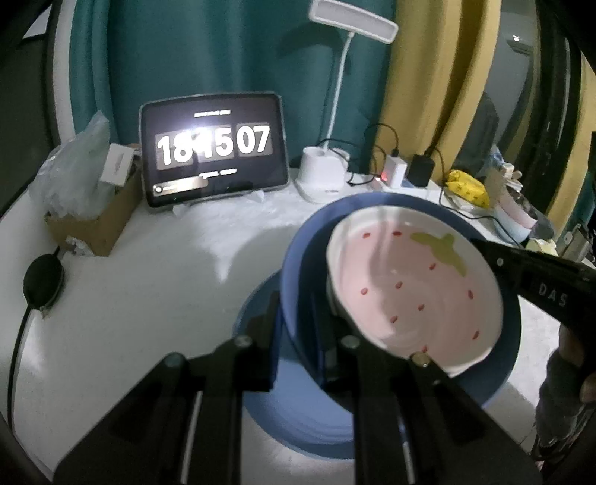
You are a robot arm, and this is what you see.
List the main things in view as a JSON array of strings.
["bowl", "blue plates", "tablet-like display", "desk lamp", "cardboard box", "plastic bag", "curtains", "cables", "gripper"]
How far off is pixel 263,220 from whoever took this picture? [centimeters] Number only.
33.6
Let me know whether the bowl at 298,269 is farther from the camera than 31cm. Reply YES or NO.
NO
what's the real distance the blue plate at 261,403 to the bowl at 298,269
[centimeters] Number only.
10.5
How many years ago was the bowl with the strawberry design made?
Can't tell from the photo
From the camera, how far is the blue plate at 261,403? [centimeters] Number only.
13.4
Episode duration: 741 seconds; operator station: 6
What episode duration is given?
741 seconds
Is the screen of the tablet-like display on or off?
The screen is on.
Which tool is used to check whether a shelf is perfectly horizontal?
A spirit level
